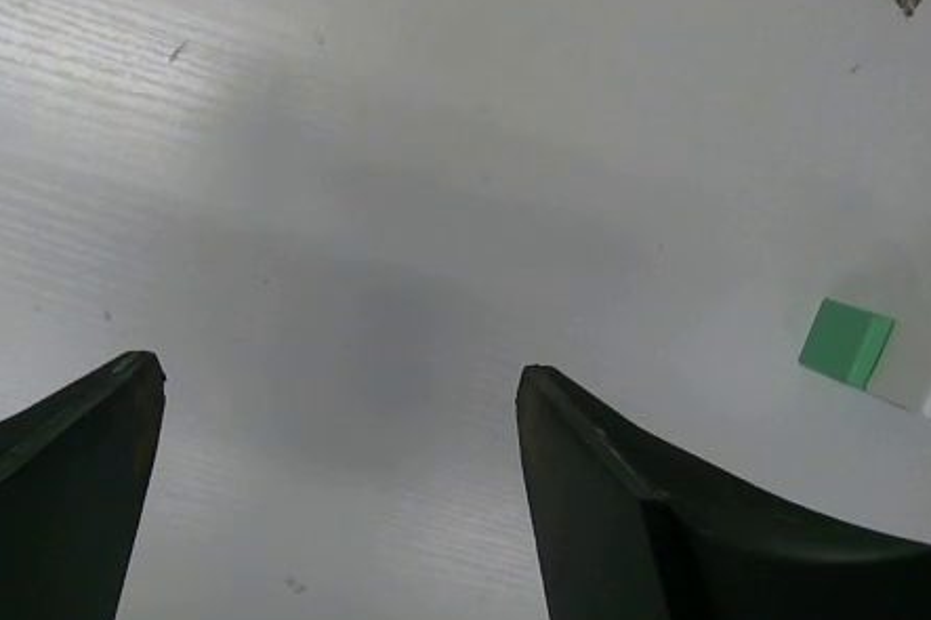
Sideways adjustment for the white block at (x=917, y=373) (centimeters)? Use signs: + is right.
=> 20.7
Compute the distance from the fingertips to the teal-green block at (x=845, y=341). Measure in centimeters.
=> 26.5
What's the along-axis gap between the gripper tips and the white block at (x=917, y=373) (centimeters)?
=> 8.5
